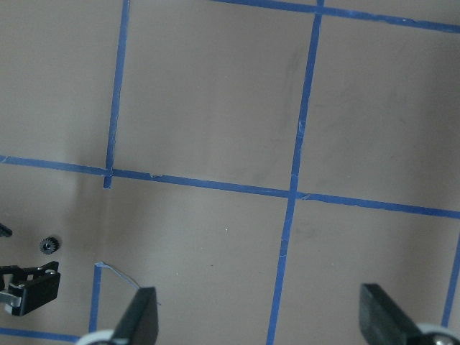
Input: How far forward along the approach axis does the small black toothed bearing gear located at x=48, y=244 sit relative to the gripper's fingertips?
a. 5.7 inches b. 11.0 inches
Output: b.
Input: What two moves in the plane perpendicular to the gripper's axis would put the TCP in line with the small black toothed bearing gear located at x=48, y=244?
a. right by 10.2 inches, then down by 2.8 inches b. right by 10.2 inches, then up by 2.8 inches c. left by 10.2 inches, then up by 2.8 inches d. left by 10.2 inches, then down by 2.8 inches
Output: d.
